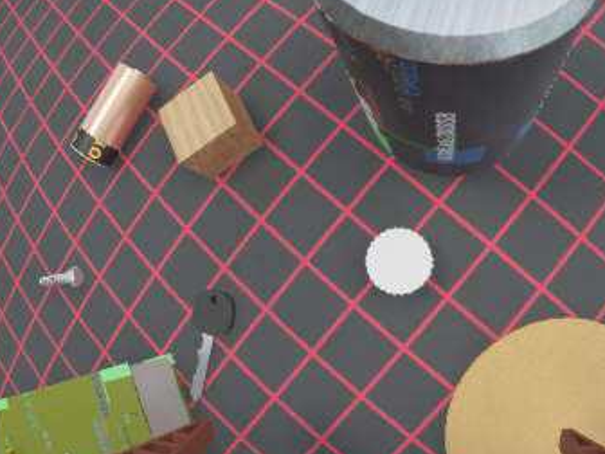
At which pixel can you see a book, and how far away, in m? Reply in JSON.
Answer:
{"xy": [89, 435], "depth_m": 0.185}

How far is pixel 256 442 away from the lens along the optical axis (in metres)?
0.196

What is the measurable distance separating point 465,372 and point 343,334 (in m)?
0.054

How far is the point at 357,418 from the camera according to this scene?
0.601ft

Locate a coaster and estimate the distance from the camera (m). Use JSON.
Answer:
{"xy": [532, 409], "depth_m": 0.157}

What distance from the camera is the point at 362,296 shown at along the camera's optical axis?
189mm

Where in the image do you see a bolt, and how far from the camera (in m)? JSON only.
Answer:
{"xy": [62, 280], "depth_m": 0.234}

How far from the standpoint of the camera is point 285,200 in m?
0.205

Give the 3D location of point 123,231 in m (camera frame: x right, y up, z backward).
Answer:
(-0.097, -0.002, -0.232)

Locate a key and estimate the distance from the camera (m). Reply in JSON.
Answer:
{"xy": [211, 328], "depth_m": 0.205}

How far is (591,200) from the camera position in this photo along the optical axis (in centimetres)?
16.3

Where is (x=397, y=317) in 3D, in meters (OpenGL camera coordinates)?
(0.039, -0.038, -0.183)

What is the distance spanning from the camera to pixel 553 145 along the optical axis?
0.171 meters

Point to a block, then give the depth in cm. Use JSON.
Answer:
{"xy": [209, 127], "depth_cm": 18.7}

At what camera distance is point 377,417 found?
0.181 meters

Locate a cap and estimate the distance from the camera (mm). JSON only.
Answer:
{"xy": [398, 262], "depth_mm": 170}

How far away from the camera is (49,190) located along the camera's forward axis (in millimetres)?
255

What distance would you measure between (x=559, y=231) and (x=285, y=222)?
0.392 ft
